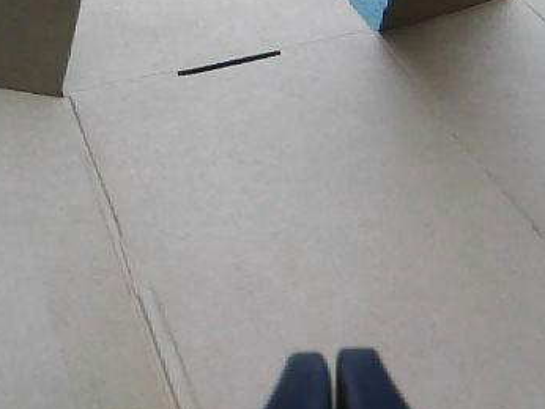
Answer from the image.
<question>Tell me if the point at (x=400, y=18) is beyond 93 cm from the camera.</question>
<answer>No</answer>
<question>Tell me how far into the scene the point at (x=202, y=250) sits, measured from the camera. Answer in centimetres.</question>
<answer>The point at (x=202, y=250) sits about 35.7 cm away.</answer>
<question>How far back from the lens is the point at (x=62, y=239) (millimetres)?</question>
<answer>It's roughly 357 mm from the lens.</answer>
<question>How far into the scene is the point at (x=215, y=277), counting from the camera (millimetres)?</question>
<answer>The camera is 347 mm from the point at (x=215, y=277).</answer>
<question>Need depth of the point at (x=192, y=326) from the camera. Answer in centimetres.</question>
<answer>That's 32.9 cm.</answer>
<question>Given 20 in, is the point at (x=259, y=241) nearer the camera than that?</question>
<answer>Yes</answer>
